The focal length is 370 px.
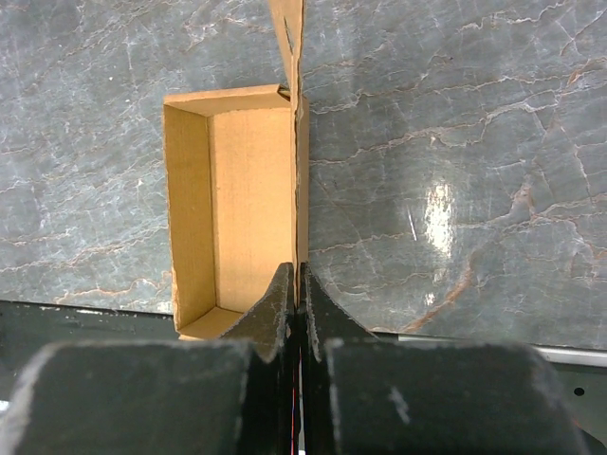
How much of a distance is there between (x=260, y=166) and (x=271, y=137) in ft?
0.078

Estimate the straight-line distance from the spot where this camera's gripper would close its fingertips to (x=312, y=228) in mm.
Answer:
154

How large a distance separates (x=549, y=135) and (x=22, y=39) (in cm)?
46.2

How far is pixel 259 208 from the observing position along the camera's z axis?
29.7 centimetres

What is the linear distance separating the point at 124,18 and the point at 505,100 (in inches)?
12.50

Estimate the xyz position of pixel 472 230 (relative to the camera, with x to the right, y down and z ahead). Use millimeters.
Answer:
(126, 2, 271)

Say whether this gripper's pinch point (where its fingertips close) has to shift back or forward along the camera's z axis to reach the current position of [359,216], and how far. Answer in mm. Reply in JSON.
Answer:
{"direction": "forward", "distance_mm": 141}

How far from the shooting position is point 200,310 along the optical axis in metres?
0.304

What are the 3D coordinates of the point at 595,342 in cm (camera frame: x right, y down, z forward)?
(20.8, 8.1, 26.0)

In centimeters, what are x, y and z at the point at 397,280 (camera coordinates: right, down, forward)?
(7.5, 4.1, 29.0)

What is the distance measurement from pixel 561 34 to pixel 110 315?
0.438m

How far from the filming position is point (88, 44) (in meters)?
0.332

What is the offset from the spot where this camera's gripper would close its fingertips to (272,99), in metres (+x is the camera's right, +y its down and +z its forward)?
(-0.017, -0.102, 0.091)

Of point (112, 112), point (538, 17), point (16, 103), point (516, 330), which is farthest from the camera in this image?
point (16, 103)

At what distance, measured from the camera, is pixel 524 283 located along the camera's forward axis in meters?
0.267

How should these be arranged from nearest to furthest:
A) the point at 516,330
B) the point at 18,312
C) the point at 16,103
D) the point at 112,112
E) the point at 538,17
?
1. the point at 538,17
2. the point at 516,330
3. the point at 112,112
4. the point at 16,103
5. the point at 18,312

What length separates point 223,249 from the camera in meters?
0.313

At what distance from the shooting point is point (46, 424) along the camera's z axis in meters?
0.030

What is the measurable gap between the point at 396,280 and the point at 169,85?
25.1 centimetres

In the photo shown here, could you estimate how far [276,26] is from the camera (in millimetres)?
267

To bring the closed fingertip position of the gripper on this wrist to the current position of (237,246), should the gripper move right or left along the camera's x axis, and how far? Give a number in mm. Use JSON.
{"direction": "left", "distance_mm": 51}

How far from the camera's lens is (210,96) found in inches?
9.30

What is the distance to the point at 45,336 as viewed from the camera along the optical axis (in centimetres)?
39.1

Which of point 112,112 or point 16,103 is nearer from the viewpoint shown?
point 112,112

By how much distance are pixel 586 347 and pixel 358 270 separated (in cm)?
17.0

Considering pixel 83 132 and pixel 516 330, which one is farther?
pixel 83 132

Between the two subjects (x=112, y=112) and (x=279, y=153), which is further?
(x=112, y=112)
